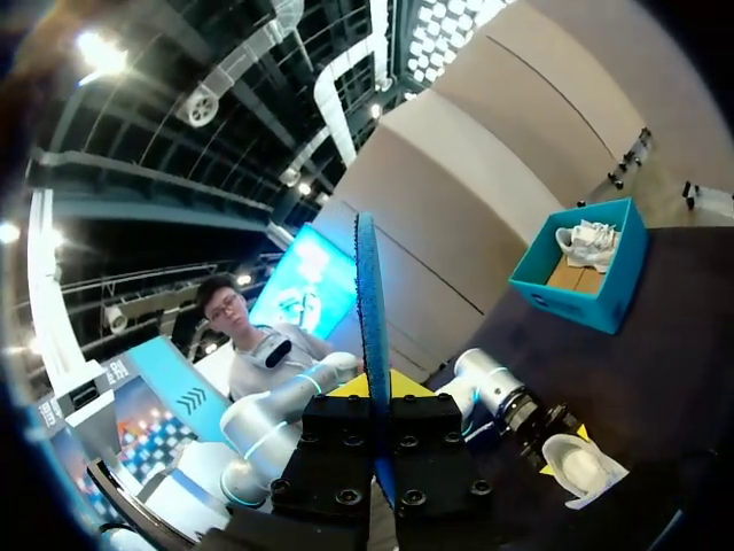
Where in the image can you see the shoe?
[580,465]

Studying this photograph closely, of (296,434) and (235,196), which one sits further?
(235,196)

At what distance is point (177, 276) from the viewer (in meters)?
4.62

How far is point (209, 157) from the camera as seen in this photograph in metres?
4.09

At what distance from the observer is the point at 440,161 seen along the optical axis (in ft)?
4.89

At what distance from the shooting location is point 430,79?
15.291 ft

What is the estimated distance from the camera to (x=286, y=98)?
14.439 feet

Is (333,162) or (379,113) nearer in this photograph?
(379,113)

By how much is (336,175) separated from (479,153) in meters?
6.85

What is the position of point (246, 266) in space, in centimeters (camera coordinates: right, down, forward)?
(-464.9, -52.9, 726.3)

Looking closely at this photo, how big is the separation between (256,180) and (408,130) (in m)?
6.52

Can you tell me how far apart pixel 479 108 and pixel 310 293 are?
210.3 centimetres

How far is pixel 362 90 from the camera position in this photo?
5469 millimetres

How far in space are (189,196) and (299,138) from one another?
11.482ft

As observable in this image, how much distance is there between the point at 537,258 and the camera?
2.231 feet

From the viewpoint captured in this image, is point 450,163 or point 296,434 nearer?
point 296,434

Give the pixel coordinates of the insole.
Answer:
[371, 310]

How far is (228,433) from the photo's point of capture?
318mm

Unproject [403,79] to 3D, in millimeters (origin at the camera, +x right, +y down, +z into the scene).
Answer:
(558, -5652, 4977)
